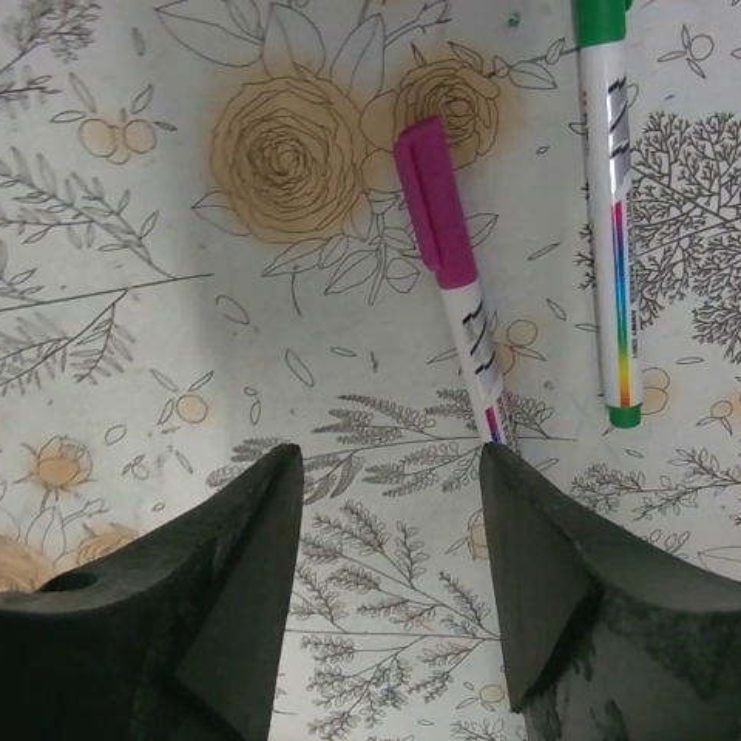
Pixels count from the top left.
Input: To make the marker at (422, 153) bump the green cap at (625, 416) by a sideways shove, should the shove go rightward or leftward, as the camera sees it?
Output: rightward
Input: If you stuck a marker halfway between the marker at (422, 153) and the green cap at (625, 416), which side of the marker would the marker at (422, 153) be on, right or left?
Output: left
